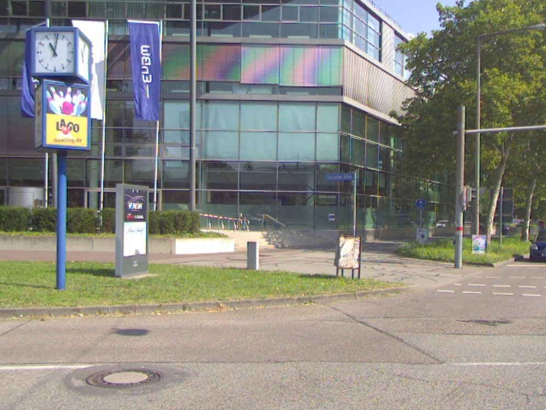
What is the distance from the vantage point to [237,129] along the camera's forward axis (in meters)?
36.5

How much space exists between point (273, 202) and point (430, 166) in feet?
34.9

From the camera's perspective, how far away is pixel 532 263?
77.3 ft

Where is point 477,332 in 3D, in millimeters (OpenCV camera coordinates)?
(3112, 1885, 8389)

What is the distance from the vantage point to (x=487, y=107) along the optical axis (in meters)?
29.2

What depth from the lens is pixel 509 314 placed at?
1072 centimetres

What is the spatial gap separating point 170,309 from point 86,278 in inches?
140

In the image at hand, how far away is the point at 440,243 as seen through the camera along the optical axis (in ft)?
101

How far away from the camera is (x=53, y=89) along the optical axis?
11.0m

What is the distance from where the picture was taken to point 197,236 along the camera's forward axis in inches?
957

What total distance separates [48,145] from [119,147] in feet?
84.8

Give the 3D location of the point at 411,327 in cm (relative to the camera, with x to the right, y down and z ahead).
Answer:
(224, 192, 890)

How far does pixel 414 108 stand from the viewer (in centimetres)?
3124

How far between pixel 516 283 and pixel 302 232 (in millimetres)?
19287

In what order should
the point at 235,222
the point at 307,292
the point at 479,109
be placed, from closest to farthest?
the point at 307,292, the point at 479,109, the point at 235,222

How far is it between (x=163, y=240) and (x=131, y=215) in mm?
8569

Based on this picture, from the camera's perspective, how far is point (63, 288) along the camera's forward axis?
36.2ft

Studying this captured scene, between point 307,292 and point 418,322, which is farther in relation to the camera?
point 307,292

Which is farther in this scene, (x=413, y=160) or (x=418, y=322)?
(x=413, y=160)

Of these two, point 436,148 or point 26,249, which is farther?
point 436,148

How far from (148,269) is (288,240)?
1699 centimetres

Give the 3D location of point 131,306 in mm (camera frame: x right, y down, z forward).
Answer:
(-2675, 1835, 9984)

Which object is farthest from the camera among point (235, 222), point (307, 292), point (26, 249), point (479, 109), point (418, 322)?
point (235, 222)
